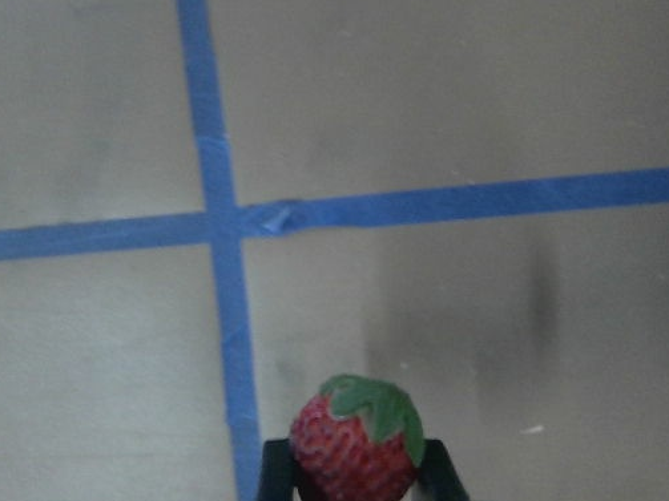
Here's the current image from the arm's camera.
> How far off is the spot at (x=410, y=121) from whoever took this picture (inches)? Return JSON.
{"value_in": 7.3}
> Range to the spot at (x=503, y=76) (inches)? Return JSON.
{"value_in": 7.2}
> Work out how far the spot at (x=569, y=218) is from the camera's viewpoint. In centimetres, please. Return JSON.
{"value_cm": 18.5}
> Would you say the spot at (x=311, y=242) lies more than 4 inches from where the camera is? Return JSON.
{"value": true}
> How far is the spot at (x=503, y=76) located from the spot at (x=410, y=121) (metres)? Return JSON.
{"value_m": 0.029}
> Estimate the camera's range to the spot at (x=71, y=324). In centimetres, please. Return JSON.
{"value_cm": 19.8}
